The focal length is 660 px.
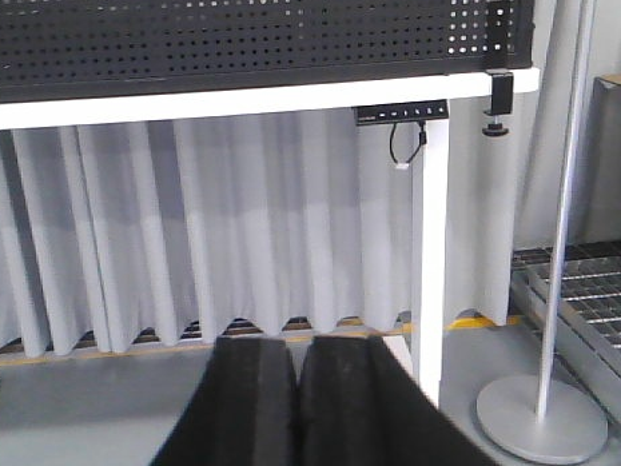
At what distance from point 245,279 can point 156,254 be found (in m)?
0.25

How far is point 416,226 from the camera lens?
129.1 cm

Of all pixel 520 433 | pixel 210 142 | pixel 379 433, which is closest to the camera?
pixel 379 433

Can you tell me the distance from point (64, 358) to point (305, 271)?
2.250 feet

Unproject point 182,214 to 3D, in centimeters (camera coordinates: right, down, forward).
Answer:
(-32.8, -4.8, 168.2)

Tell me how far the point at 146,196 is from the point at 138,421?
0.53 meters

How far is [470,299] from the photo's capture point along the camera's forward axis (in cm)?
186.5

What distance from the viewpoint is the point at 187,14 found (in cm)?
83.6

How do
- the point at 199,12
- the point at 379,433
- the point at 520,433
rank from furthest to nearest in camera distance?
the point at 520,433 > the point at 199,12 > the point at 379,433

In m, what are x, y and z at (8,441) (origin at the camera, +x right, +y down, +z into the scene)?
(-0.684, 0.472, 1.517)

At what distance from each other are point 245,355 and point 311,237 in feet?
5.28

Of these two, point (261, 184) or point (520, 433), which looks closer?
point (520, 433)

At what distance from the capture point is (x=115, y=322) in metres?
1.73

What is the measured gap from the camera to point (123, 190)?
1625 mm

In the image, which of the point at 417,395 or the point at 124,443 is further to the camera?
the point at 124,443

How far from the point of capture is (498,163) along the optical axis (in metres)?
1.67

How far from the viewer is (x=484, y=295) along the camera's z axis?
1.83 metres

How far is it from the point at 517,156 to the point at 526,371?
53.9 centimetres

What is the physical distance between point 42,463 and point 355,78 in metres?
1.10

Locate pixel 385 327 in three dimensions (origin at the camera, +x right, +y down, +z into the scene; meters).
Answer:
(0.203, 0.259, 1.820)

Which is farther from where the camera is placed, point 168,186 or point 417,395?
point 168,186

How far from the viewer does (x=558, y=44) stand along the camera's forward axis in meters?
1.70

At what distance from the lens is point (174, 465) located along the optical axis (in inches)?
3.15
